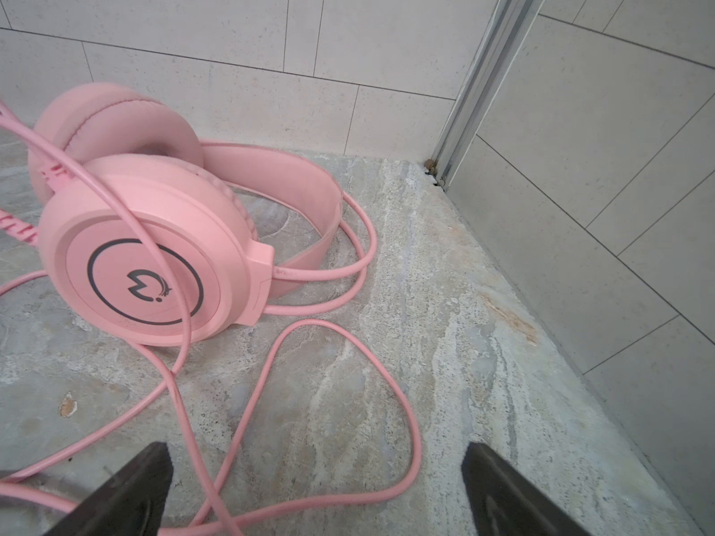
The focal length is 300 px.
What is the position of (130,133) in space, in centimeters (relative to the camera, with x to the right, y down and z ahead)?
(-13.1, -7.3, 16.1)

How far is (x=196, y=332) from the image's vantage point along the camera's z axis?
153 mm

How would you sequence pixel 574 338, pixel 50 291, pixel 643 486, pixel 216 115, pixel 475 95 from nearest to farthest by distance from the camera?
pixel 50 291 < pixel 643 486 < pixel 574 338 < pixel 216 115 < pixel 475 95

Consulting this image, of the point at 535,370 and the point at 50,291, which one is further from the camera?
the point at 535,370

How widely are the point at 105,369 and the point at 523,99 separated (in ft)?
1.54

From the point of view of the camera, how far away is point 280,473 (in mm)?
144

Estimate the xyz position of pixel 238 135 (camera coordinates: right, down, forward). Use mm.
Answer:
(-162, -165, 394)

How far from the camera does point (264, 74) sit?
36.4 cm

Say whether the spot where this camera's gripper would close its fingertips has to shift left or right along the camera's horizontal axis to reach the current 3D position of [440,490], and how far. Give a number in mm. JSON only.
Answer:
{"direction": "right", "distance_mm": 58}

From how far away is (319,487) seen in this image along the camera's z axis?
14.5cm

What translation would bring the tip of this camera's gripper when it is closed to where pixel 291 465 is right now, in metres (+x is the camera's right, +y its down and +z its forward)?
(-0.020, 0.040, 0.058)

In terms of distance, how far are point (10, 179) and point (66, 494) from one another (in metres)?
0.27

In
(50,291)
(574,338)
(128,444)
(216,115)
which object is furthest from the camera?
(216,115)

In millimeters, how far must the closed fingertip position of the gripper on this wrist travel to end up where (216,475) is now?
81

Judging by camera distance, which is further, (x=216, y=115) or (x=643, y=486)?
(x=216, y=115)

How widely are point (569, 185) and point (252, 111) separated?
0.36 meters

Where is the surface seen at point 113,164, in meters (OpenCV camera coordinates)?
(-0.103, -0.041, 0.115)

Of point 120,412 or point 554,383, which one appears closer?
point 120,412

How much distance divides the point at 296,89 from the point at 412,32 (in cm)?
14.8

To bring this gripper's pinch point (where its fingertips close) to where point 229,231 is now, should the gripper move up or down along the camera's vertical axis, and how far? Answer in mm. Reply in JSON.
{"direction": "up", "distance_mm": 72}

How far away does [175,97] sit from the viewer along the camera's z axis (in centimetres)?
34.7

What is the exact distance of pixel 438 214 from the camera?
37.0 cm

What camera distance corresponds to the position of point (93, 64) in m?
0.30

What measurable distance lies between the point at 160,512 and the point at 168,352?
0.365ft

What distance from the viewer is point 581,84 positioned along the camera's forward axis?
1.093ft

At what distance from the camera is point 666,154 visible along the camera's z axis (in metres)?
0.28

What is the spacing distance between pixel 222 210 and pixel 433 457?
17.0 centimetres
